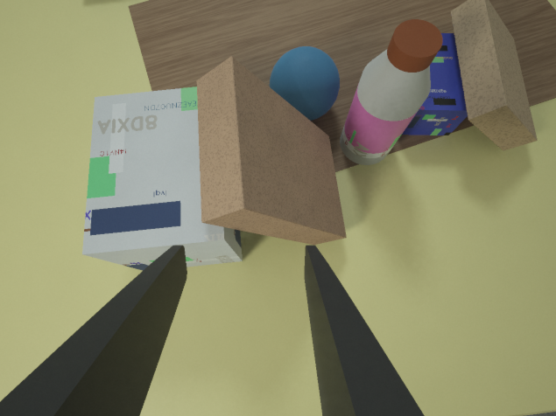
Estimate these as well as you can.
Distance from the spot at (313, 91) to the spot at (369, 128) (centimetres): 5.9
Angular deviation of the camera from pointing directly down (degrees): 18
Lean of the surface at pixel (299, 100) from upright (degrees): 27
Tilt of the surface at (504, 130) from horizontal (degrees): 90
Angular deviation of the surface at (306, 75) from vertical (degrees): 66
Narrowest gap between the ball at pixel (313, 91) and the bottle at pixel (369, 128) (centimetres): 1.7
